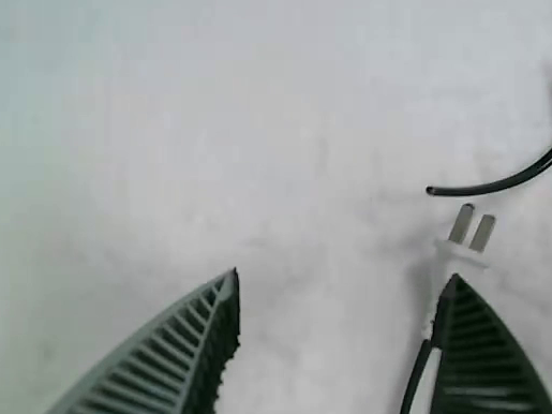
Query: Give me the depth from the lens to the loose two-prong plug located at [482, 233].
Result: 199 mm
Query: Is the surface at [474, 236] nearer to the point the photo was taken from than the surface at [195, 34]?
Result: Yes
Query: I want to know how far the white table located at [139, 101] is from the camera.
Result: 252 mm
